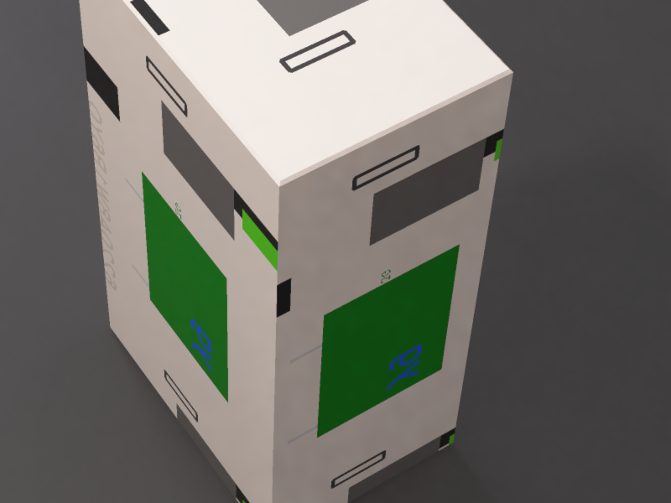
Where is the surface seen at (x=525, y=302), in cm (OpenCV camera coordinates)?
(6.0, 1.6, 60.5)

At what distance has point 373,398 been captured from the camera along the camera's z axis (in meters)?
0.52

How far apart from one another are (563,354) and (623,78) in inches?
4.81

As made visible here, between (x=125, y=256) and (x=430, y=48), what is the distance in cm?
13.7

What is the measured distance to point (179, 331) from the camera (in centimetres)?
53.1

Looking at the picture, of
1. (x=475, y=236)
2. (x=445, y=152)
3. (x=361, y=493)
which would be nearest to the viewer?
(x=445, y=152)

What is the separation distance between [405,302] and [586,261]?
0.14 metres

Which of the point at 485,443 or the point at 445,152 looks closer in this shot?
the point at 445,152

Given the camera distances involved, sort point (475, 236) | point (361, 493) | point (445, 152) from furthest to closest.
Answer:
point (361, 493) → point (475, 236) → point (445, 152)

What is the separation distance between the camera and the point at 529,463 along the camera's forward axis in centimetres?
56.8

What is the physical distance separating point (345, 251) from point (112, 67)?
79 millimetres

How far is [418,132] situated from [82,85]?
0.801 ft

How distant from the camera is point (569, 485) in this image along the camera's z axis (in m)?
0.56

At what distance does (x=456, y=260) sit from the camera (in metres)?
0.49

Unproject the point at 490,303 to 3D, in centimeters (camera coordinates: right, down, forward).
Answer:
(4.9, 1.7, 60.4)

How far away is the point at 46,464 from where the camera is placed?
1.842ft

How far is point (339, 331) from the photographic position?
481 millimetres

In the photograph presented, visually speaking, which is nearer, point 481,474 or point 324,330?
point 324,330

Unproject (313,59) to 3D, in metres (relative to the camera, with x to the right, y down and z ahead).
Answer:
(-0.005, -0.045, 0.442)

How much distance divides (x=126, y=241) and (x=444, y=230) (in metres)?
0.10

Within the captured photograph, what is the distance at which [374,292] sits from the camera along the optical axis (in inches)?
18.81

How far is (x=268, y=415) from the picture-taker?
496mm

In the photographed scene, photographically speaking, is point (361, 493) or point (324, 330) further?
point (361, 493)
